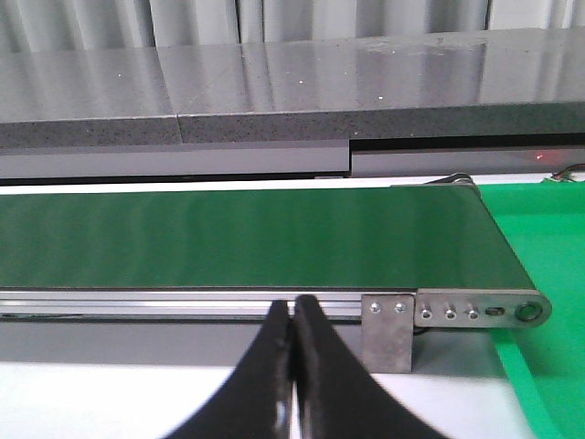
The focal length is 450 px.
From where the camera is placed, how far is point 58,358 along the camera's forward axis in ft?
1.149

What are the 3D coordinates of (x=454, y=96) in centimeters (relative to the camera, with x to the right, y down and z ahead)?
(20.1, -14.4, 57.1)

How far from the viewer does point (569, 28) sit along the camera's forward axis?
0.973 m

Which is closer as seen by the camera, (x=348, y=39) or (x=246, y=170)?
(x=246, y=170)

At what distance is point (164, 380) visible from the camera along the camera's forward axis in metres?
0.324

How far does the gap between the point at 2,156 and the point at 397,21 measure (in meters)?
0.924

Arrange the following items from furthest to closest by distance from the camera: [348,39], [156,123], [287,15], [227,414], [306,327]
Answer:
[287,15] → [348,39] → [156,123] → [306,327] → [227,414]

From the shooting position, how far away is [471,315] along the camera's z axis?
28.1 cm

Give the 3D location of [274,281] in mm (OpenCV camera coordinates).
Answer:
(-15, 49, 307)

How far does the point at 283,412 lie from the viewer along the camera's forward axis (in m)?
0.068

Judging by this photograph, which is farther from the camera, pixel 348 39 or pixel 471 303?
pixel 348 39

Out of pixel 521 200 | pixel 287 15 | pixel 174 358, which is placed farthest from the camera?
pixel 287 15

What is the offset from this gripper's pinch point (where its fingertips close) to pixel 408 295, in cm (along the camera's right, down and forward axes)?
(7.0, 2.2, 16.7)

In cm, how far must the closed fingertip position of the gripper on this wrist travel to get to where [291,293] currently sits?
18.1

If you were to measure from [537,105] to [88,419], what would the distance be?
0.543 metres

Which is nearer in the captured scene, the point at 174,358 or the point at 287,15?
the point at 174,358

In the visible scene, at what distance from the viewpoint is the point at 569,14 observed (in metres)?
0.983

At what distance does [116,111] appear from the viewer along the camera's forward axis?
1.989 feet

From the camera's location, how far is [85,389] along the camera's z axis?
322 millimetres

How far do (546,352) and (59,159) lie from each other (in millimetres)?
613

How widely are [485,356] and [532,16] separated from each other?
3.112ft

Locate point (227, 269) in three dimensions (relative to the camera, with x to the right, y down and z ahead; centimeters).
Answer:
(-5.0, 4.3, 32.4)

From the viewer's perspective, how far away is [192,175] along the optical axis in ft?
2.038

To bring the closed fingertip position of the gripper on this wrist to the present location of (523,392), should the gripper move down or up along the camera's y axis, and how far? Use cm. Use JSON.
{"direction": "down", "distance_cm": 7.2}

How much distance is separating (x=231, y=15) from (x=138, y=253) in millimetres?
918

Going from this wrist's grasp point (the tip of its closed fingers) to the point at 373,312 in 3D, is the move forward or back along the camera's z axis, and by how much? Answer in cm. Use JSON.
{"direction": "forward", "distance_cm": 17.5}

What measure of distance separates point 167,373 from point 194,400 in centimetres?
3.4
